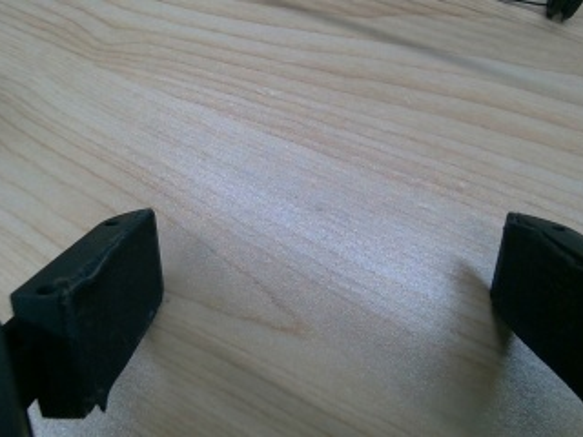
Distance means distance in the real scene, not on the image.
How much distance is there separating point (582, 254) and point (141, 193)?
0.344 feet

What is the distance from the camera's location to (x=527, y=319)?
7.9cm

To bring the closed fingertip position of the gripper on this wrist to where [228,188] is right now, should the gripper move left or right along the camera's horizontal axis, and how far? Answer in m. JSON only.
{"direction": "left", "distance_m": 0.027}

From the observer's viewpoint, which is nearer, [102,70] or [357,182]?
[357,182]

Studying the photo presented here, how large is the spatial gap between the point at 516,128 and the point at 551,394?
77 mm

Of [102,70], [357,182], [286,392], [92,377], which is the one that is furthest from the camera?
[102,70]

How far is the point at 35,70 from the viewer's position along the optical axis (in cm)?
13.5

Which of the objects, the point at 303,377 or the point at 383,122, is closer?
the point at 303,377

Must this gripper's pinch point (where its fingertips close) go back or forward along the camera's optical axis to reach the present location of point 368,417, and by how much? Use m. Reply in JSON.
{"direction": "back", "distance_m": 0.025}

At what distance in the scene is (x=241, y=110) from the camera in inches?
4.99

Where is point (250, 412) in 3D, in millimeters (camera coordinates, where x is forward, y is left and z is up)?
(88, 9, -43)

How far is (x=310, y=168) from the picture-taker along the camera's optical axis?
11.7cm

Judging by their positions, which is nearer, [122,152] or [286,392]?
[286,392]

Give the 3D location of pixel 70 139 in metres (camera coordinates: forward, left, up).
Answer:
(0.122, 0.068, 0.025)

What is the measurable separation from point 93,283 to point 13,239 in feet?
0.200

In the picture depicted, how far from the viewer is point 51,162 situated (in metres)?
0.118

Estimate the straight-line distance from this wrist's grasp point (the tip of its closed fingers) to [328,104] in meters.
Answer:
0.046

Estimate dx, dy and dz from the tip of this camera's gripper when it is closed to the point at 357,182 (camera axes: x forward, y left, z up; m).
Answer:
(0.002, -0.010, 0.017)

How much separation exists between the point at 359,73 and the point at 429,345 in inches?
3.51

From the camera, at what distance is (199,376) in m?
0.092

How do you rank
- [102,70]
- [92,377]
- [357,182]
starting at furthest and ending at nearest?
[102,70] → [357,182] → [92,377]

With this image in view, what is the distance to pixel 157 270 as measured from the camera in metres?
0.092

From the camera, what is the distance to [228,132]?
123 millimetres

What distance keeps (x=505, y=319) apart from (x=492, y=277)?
0.012 metres

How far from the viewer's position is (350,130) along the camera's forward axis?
0.404ft

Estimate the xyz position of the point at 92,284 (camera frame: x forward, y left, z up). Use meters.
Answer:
(0.064, 0.032, -0.011)

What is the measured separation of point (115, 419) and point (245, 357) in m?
0.031
